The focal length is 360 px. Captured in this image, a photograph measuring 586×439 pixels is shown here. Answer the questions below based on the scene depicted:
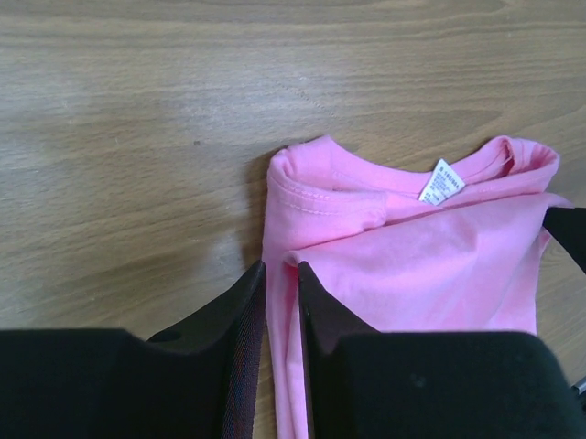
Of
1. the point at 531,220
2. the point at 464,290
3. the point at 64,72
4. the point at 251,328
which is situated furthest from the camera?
the point at 531,220

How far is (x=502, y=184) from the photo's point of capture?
25.3 centimetres

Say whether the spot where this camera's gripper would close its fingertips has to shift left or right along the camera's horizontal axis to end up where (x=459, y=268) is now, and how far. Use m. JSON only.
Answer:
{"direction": "right", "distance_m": 0.098}

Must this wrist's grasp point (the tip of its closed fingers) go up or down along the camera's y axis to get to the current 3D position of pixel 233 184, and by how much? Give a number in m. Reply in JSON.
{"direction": "up", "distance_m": 0.039}

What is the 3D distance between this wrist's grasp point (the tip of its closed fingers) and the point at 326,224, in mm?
40

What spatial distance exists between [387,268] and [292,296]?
50mm

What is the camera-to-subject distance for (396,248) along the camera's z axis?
0.629 feet

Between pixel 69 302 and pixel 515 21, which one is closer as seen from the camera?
pixel 69 302

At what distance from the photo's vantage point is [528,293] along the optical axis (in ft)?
0.909

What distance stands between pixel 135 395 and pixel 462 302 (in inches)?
8.83

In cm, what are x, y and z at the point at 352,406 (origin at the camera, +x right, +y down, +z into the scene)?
(0.5, 1.5, 3.0)

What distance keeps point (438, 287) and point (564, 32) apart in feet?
0.804

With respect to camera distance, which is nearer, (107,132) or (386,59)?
(107,132)

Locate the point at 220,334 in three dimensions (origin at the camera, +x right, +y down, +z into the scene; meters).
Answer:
(-0.016, 0.023, 0.075)

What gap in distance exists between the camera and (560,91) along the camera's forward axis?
294 millimetres

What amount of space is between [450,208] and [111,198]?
20.6 centimetres

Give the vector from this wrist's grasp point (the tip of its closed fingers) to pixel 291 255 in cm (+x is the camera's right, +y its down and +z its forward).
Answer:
(0.5, -0.4, 1.9)

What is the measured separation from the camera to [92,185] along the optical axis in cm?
15.1

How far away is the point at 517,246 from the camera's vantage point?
231 millimetres

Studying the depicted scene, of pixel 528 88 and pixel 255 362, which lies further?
pixel 528 88

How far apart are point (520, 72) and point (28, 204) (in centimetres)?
32.1

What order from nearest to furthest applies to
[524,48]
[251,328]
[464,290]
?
[251,328] < [464,290] < [524,48]

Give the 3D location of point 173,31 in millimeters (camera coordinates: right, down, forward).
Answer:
(-53, -84, 154)

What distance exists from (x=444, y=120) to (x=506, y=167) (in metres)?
0.070

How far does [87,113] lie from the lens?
146 millimetres

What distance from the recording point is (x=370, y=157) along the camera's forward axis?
21.7 centimetres

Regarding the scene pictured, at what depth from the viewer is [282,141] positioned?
0.617ft
